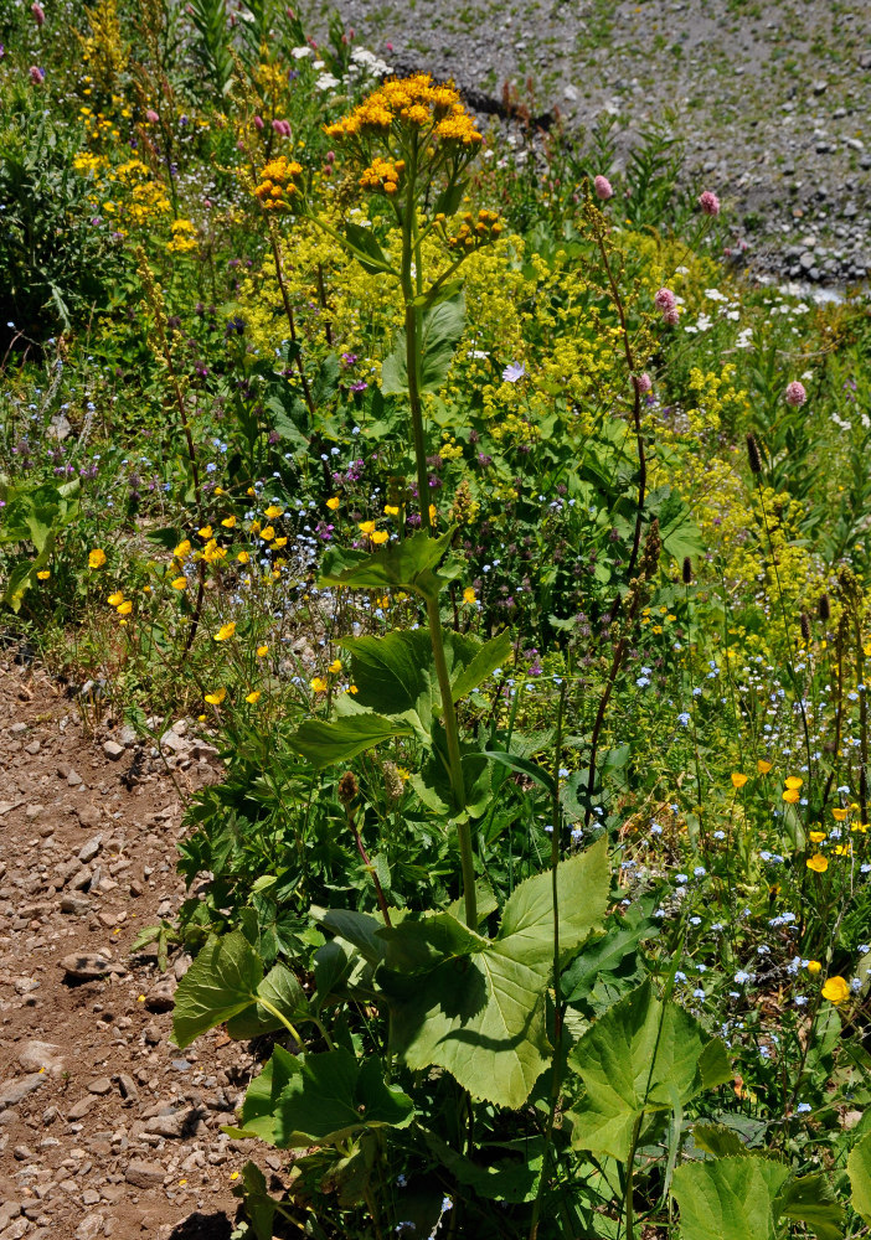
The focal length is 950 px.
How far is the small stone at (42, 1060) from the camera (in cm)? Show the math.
Edges: (17, 1058), (66, 1058)
Physical size ≈ 11.8 cm
Apparent size = 66 - 17 = 49 px
Depth = focal length * physical size / apparent size = 950 * 11.8 / 49 = 228.8 cm
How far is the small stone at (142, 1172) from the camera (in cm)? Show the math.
Edges: (124, 1172), (166, 1176)
Physical size ≈ 8.9 cm
Apparent size = sqrt((166 - 124)^2 + (1176 - 1172)^2) = 42 px
Depth = focal length * physical size / apparent size = 950 * 8.9 / 42 = 201.3 cm
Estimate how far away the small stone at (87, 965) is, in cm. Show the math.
Edges: (58, 966), (123, 966)
Physical size ≈ 17.1 cm
Apparent size = 123 - 58 = 65 px
Depth = focal length * physical size / apparent size = 950 * 17.1 / 65 = 249.9 cm
